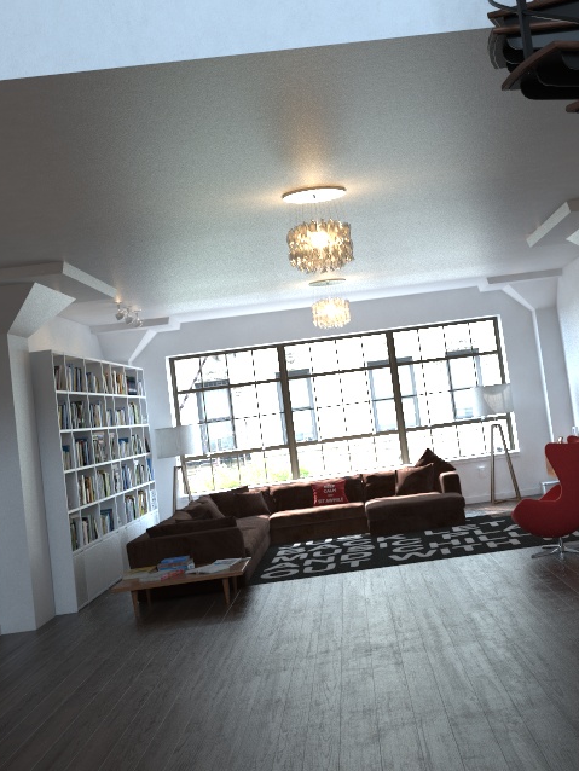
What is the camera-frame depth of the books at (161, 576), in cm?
933.0
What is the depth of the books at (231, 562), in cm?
970.1
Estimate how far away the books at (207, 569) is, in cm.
934.8
